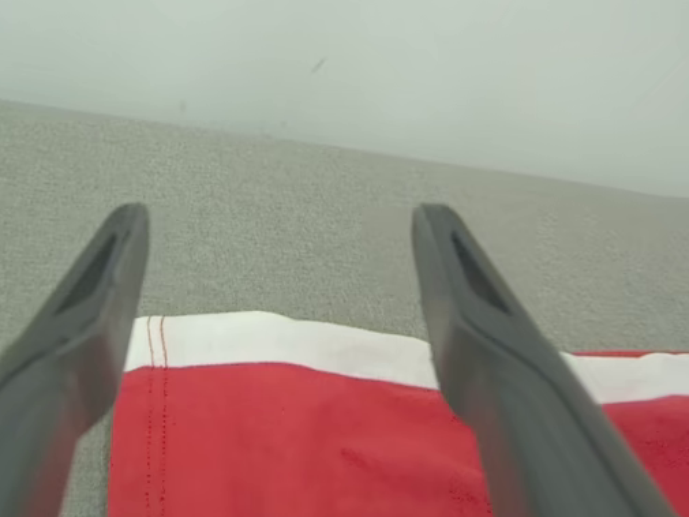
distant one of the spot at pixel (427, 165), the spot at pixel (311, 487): spot at pixel (427, 165)
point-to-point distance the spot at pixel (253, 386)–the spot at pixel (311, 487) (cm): 3.9
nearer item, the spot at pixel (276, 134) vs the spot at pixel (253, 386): spot at pixel (253, 386)
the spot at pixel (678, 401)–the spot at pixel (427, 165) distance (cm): 24.9
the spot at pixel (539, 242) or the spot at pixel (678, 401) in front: spot at pixel (678, 401)
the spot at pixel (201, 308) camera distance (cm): 29.2
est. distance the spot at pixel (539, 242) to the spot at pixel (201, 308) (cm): 24.2
